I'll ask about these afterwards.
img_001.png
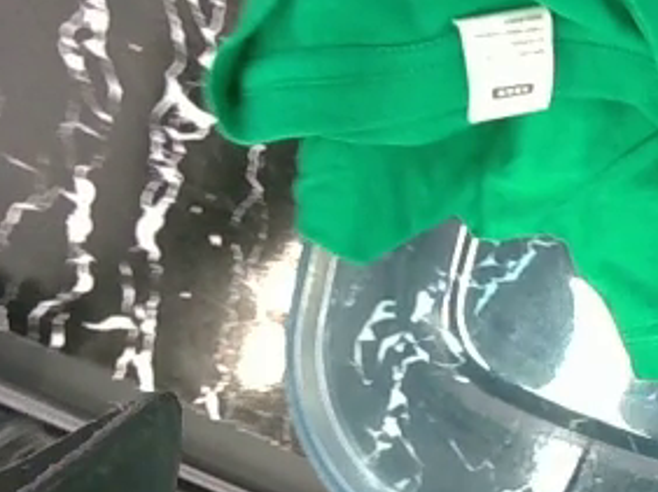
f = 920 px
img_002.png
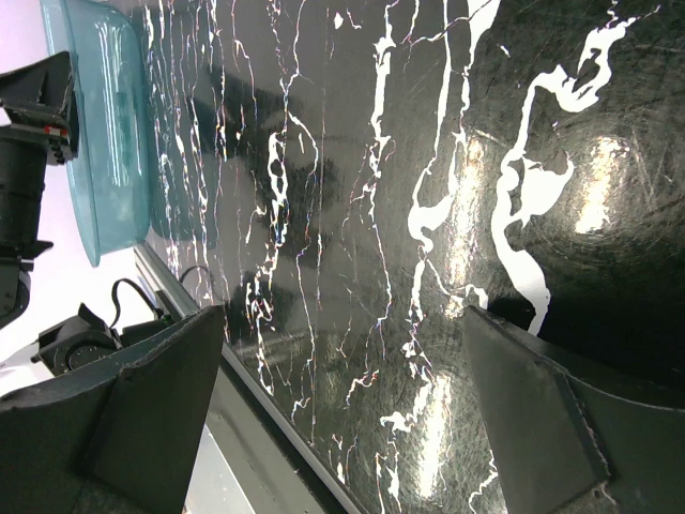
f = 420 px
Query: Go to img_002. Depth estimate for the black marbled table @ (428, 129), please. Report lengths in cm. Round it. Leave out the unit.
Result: 16
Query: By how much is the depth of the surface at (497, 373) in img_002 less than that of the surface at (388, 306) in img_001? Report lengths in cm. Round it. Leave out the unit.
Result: 27
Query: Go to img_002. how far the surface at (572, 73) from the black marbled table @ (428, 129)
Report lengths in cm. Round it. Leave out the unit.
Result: 5
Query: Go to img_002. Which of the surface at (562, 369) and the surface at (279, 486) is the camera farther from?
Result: surface at (279, 486)
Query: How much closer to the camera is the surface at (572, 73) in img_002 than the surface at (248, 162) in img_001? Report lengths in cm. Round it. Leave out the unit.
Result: 28
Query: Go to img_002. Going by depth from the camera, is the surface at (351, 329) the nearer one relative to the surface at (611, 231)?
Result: no
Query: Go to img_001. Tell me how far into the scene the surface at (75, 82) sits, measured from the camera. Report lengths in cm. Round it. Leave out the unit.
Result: 41
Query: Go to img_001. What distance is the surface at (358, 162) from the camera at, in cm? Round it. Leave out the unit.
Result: 29
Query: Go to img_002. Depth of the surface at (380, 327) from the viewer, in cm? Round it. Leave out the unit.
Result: 20
